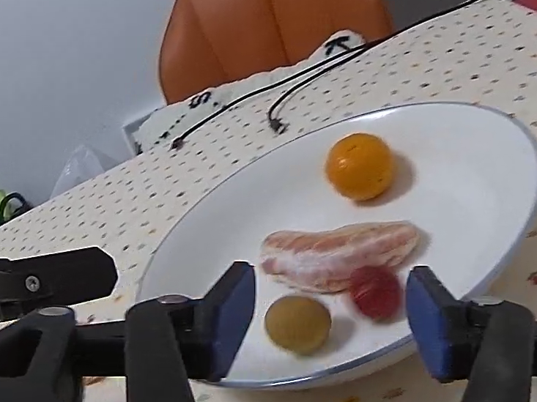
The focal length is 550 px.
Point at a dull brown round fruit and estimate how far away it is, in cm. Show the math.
Pixel: (298, 324)
Edges: (266, 313), (328, 334)
Size in the image = √((328 - 266)² + (334 - 313)²) = 65 px
Real size ≈ 2.8 cm
Depth = focal length × real size / size in the image = 550 × 2.8 / 65 = 23.7 cm
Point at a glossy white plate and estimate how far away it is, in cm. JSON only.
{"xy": [469, 181], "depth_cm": 27.3}
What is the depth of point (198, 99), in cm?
96.7
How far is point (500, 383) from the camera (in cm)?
6.9
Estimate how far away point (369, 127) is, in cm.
33.5
